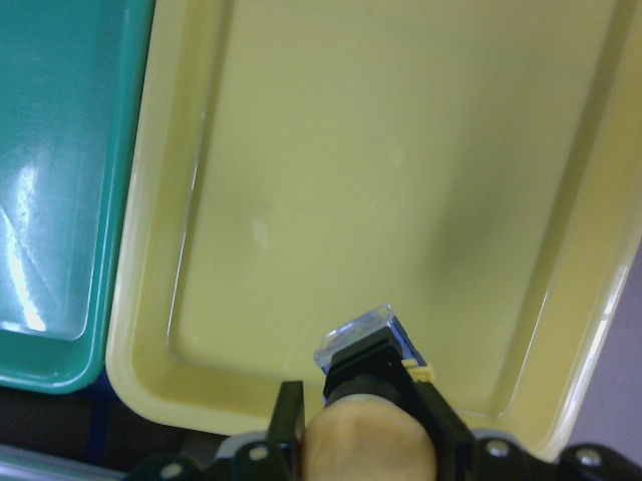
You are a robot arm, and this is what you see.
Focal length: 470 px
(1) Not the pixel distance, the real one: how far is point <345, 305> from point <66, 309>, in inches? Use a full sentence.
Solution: Point <345, 305> and point <66, 309> are 6.4in apart.
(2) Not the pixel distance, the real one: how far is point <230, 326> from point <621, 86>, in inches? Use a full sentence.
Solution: Point <230, 326> and point <621, 86> are 10.2in apart.
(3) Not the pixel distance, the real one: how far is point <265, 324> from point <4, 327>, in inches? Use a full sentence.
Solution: Point <265, 324> and point <4, 327> are 5.9in apart.
